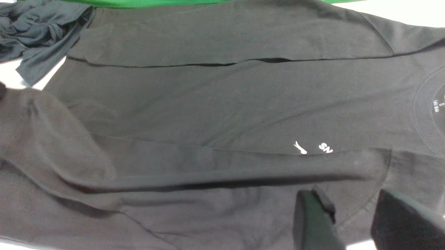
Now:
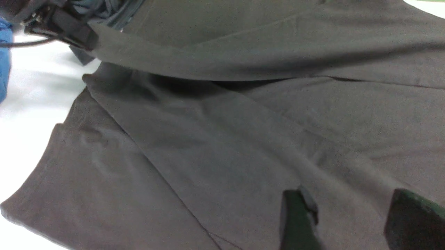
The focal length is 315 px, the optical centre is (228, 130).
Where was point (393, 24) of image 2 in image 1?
[294, 23]
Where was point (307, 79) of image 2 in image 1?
[230, 70]
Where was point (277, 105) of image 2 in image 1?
[207, 93]
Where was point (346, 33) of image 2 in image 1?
[259, 34]
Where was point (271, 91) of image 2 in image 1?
[201, 83]
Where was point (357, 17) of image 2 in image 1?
[266, 22]
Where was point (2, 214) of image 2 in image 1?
out of view
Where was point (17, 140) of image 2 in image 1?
out of view
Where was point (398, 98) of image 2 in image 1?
[303, 73]
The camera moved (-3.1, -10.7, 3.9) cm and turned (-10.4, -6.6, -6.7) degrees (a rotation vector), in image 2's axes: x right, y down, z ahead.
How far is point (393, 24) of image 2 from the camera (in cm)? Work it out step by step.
Match in image 1: (294, 23)
Lens distortion: small
Corrected for the turn = (294, 23) rotated by (10.4, 6.6, 6.7) degrees = (358, -39)
Disparity in y = -39 - 24 = -63 px
Pixels from centre = -39 - 130 = -169 px
Depth = (focal length * move down - pixels from centre * move ahead) / disparity = (315 * (-10.7) - (-169) * 3.9) / (-63) = (-3370.5 - (-659.1)) / (-63) = -2711.4 / (-63) = 43.0 cm
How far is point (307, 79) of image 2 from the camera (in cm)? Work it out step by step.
Match in image 1: (230, 70)
Lens distortion: small
Corrected for the turn = (230, 70) rotated by (10.4, 6.6, 6.7) degrees = (279, 10)
Disparity in y = 10 - 79 = -69 px
Pixels from centre = 10 - 130 = -120 px
Depth = (focal length * move down - pixels from centre * move ahead) / disparity = (315 * (-10.7) - (-120) * 3.9) / (-69) = (-3370.5 - (-468)) / (-69) = -2902.5 / (-69) = 42.1 cm
